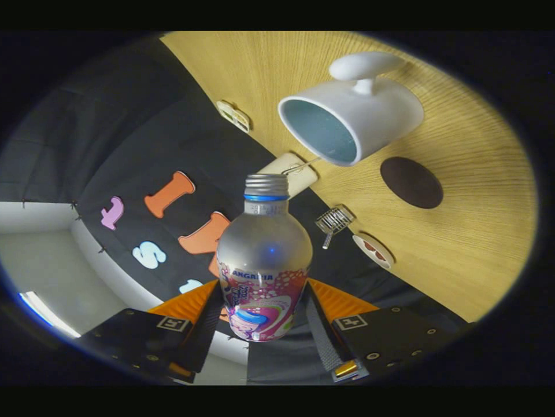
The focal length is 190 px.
To push the white cup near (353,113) closer to the small bottle near (266,251), which way in the camera image should the gripper shove it, left or right?

left

Once the picture is rotated 180 degrees, which would have the smaller top-origin y pixel value, the small bottle near (266,251) or the white cup?

the small bottle

To crop away whatever lies beyond the white cup, on the side opposite the small bottle near (266,251), which edge of the image would you trim, left or right?

right

If the image is revealed gradually from the bottom up, which of the small bottle near (266,251) or the white cup appears last?

the white cup

Suppose a cable pulls the white cup and the small bottle near (266,251) toward the lens at the same speed. Does the white cup arrive first?

yes

In a depth map where nearer surfaces are rendered brighter, which of the small bottle near (266,251) or the white cup would appear darker?

the small bottle

